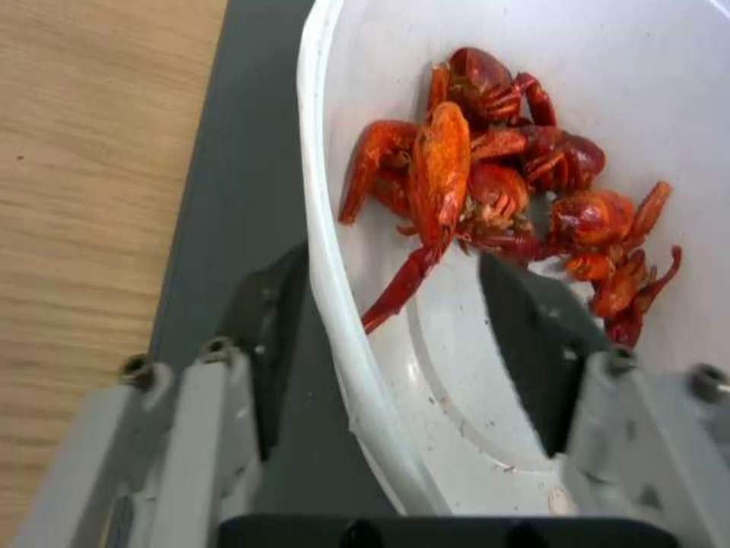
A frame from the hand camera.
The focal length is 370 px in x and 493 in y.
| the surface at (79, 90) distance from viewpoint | 0.182 m |
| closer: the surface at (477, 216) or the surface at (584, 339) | The surface at (584, 339) |
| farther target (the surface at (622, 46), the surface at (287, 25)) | The surface at (287, 25) |
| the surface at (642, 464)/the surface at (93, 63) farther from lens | The surface at (93, 63) |
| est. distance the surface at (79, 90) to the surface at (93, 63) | 0.015 m |
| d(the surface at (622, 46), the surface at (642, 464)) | 0.174 m |
